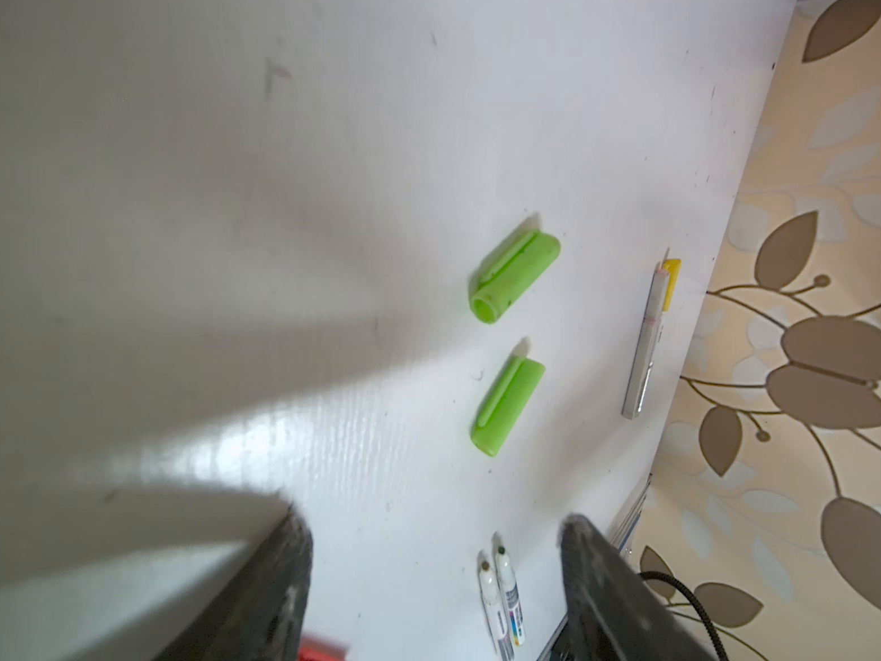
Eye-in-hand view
If you want to line up with the yellow cap at <672, 284>, is it a left or a right move?
Answer: right
Question for the scene: gripper goes 21 inches ahead in its facing direction — is the yellow cap at <672, 284> still beyond it? Reply YES or NO.
Answer: NO
